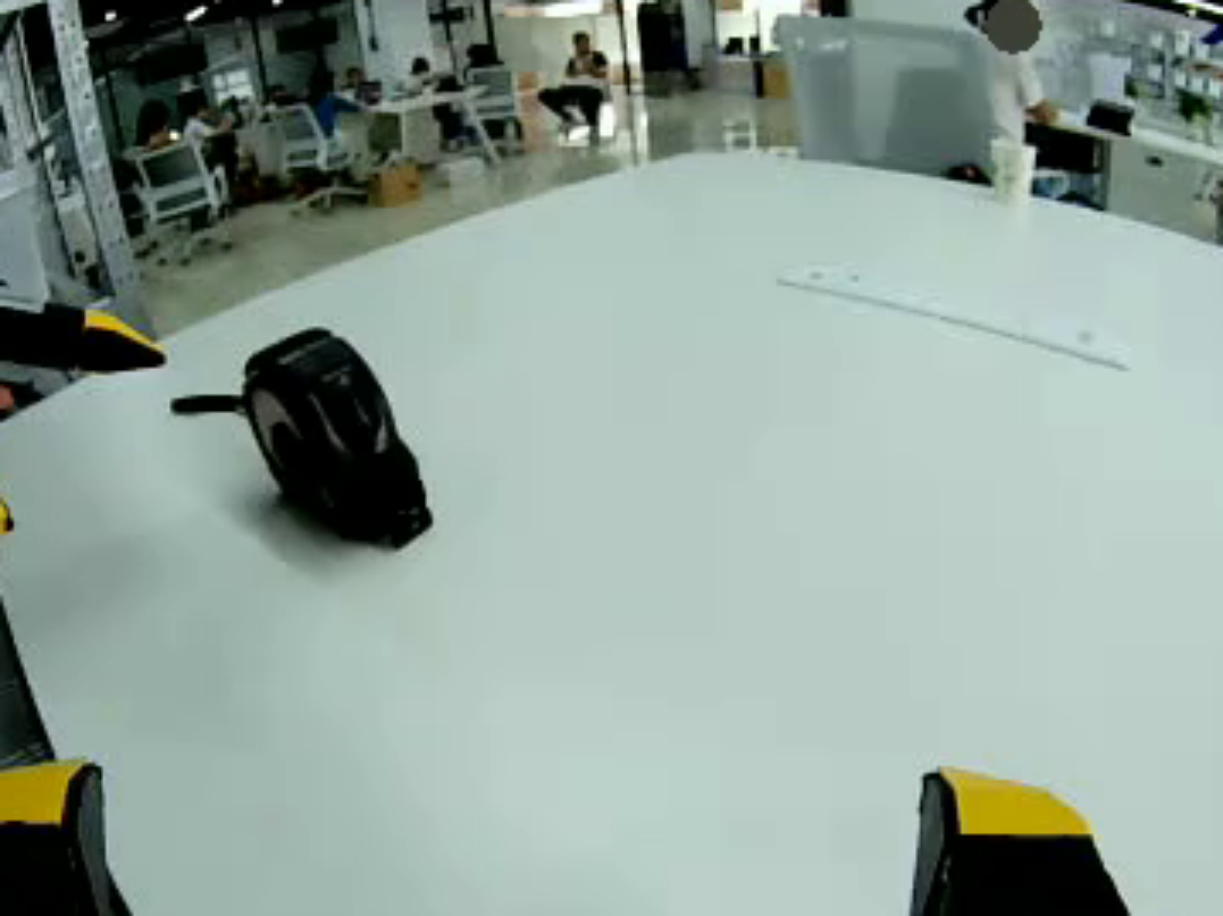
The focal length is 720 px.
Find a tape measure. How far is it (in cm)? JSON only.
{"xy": [332, 430], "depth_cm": 30.3}
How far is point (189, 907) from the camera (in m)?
0.165
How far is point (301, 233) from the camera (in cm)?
423.3
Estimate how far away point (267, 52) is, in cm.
503.8
